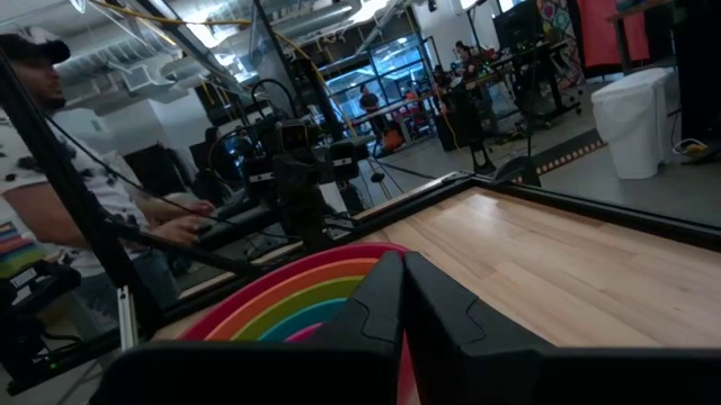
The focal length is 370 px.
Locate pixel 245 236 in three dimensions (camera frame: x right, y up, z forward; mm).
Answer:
(-372, -103, 1159)

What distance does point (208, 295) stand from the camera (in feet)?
2.484

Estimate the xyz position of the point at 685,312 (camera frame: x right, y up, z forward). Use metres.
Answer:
(0.266, -0.089, 0.297)

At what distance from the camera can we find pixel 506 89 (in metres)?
4.362

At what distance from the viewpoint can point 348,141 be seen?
625 millimetres

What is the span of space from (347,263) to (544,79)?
4.775 metres

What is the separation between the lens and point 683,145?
240.1 cm

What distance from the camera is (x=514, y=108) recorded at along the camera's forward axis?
4405 millimetres

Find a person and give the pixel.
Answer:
(45, 191)

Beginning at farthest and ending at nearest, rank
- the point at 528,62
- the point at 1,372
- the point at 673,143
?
the point at 528,62, the point at 673,143, the point at 1,372

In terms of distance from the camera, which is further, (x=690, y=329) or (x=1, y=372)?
(x=1, y=372)

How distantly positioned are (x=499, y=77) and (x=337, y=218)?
13.600 feet

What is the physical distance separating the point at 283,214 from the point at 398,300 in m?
0.682

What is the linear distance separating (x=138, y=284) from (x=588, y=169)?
122.89 inches

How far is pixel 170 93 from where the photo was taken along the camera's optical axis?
4.836 m

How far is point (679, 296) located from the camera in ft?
1.029

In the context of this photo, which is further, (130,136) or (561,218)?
(130,136)

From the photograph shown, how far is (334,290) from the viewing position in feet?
1.300
